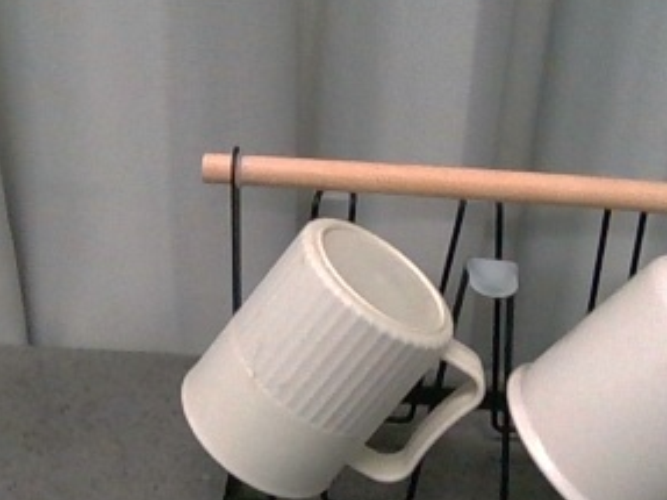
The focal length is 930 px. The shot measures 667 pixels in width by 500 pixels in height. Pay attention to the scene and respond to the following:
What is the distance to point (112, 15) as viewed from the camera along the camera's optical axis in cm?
47.6

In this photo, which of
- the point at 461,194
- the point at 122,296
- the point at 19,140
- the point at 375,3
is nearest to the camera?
the point at 461,194

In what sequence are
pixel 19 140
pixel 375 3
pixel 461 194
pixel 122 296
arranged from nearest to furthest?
pixel 461 194
pixel 375 3
pixel 19 140
pixel 122 296

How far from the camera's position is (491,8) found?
0.48 meters

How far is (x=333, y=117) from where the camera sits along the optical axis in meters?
0.53

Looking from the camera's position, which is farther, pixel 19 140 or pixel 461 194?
pixel 19 140

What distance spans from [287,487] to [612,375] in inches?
5.42

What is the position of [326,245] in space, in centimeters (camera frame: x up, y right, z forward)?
(0.1, -0.3, 37.5)

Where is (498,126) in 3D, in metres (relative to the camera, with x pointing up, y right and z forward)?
(0.068, 0.091, 0.526)

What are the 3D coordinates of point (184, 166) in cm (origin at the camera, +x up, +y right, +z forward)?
(4.6, -8.3, 51.2)

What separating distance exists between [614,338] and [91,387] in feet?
1.04

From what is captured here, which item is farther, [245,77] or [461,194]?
[245,77]

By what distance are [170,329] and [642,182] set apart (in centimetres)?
29.8

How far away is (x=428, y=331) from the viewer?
36.9cm

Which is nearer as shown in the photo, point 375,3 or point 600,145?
point 375,3

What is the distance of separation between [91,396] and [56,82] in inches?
7.14

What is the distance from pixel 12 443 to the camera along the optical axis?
495mm

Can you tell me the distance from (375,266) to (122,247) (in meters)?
0.21

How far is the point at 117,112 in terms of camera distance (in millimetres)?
504

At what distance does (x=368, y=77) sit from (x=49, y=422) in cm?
26.2

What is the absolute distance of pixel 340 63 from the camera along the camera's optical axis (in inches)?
20.22

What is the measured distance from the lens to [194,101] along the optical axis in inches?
19.44

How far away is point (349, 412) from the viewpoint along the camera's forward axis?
0.37m
